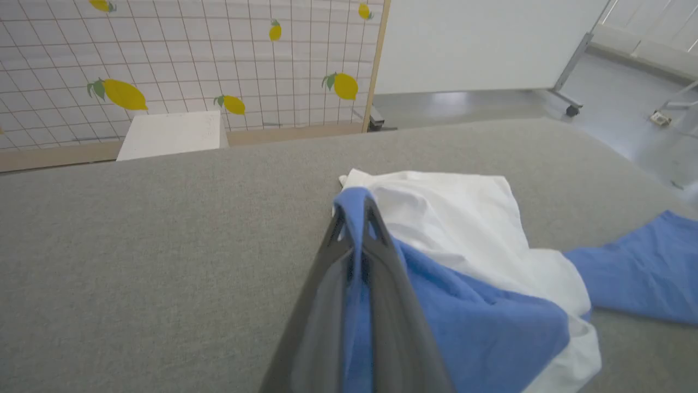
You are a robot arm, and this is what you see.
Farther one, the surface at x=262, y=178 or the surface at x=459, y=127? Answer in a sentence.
Between the surface at x=262, y=178 and the surface at x=459, y=127, the greater distance from the camera belongs to the surface at x=459, y=127.
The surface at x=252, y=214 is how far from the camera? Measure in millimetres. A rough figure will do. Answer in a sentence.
Along the camera's viewing axis, the surface at x=252, y=214 is 250 millimeters out.
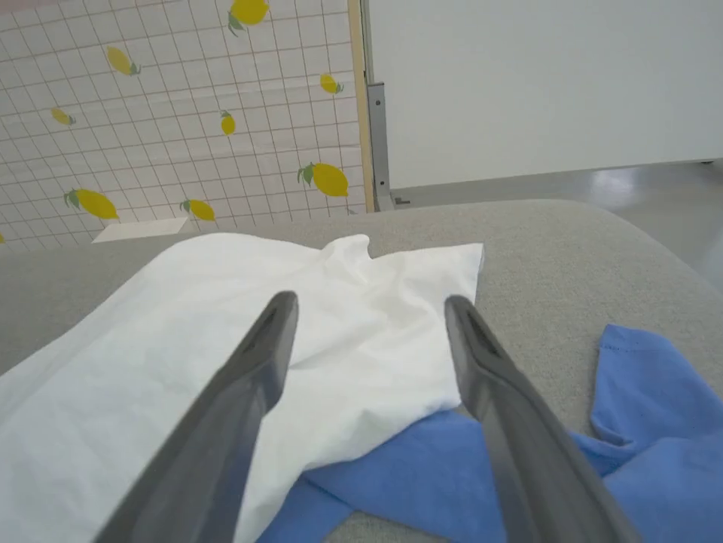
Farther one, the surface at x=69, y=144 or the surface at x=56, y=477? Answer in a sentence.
Between the surface at x=69, y=144 and the surface at x=56, y=477, the greater distance from the camera belongs to the surface at x=69, y=144.
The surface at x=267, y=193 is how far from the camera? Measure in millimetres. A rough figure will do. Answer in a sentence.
Along the camera's viewing axis, the surface at x=267, y=193 is 910 millimeters out.
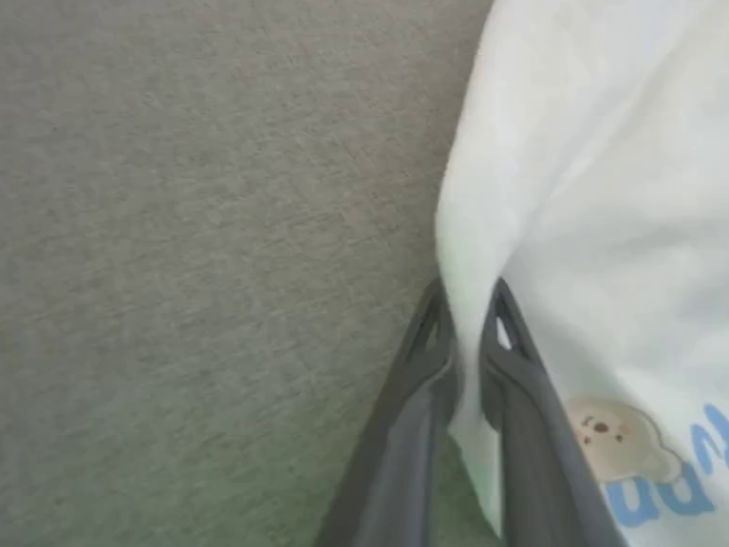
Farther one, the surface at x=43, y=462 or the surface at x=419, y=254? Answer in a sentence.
Between the surface at x=43, y=462 and the surface at x=419, y=254, the greater distance from the camera belongs to the surface at x=419, y=254.
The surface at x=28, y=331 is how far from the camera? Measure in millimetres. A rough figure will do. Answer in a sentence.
Along the camera's viewing axis, the surface at x=28, y=331 is 107 millimeters out.
